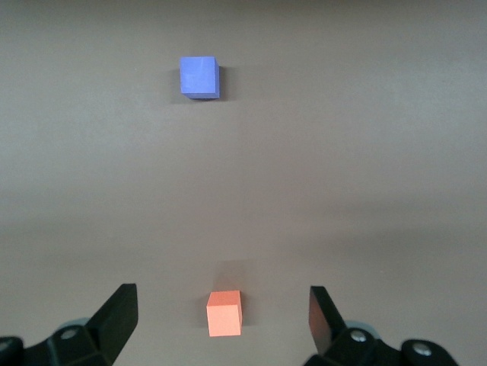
Q1. How wide does the hand have to open to take the orange block at pixel column 224, row 306 (centimetres)? Return JSON.
A1. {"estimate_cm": 6.6}

Q2. How wide must the gripper open to fit around the blue block at pixel column 200, row 72 (centimetres)? Return JSON.
A2. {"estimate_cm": 6.5}

Q3. Guess how far the orange block at pixel column 224, row 306 is from the lens. Give it in centimetres. Return JSON.
A3. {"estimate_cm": 56.3}

Q4. Could you estimate how far the blue block at pixel column 200, row 72 is from the camera (centimetres)? Return JSON.
A4. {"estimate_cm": 50.0}

